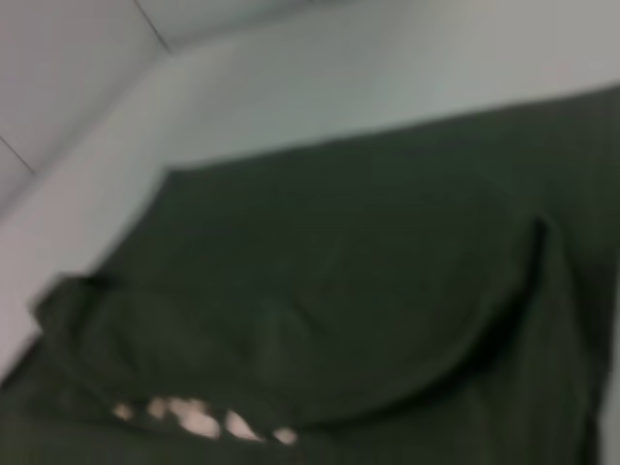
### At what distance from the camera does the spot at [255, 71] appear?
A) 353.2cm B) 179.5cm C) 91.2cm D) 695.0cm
C) 91.2cm

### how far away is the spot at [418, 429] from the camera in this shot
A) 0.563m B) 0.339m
B) 0.339m

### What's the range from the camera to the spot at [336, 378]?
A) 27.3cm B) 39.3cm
B) 39.3cm

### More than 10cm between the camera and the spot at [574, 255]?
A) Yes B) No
A) Yes

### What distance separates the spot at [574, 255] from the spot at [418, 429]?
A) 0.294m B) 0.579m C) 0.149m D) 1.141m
C) 0.149m

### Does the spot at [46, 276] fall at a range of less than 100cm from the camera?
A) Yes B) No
A) Yes

